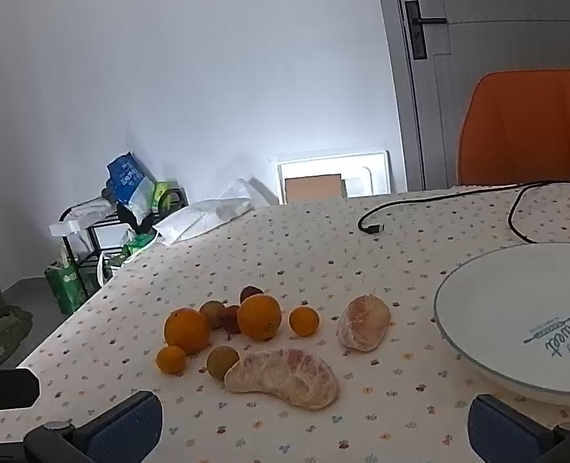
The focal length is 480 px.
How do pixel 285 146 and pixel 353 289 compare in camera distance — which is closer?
pixel 353 289

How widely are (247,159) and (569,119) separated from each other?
1453 millimetres

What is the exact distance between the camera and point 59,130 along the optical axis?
7.304ft

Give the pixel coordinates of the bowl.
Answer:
(565, 390)

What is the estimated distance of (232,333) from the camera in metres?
0.428

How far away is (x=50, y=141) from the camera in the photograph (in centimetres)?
226.3

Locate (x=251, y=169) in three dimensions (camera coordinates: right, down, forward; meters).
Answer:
(-0.145, -0.270, 2.074)

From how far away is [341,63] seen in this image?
5.950 ft

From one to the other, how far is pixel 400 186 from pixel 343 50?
0.600m

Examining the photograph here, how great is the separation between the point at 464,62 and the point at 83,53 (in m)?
1.688

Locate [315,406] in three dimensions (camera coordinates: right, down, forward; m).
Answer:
(0.020, 0.117, 0.307)

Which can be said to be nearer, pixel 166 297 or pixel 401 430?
pixel 401 430

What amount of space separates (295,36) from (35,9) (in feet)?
4.458

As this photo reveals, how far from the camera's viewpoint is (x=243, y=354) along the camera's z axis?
39.6cm

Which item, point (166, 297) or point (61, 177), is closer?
point (166, 297)

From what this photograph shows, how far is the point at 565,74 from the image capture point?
31.76 inches

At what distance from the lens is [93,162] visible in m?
2.254

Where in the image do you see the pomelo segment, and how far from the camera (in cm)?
(283,377), 33.2 cm

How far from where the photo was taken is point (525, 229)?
509mm
